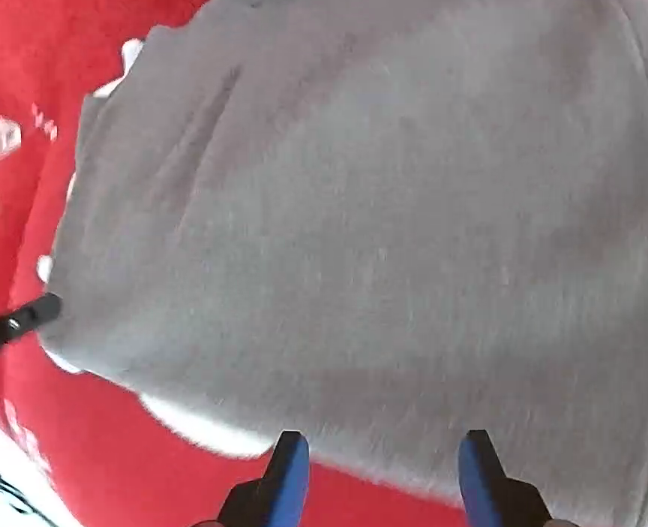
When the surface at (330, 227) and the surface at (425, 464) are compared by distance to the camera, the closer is the surface at (425, 464).
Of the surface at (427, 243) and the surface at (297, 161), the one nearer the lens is the surface at (427, 243).
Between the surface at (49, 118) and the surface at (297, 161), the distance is 51.8 cm.
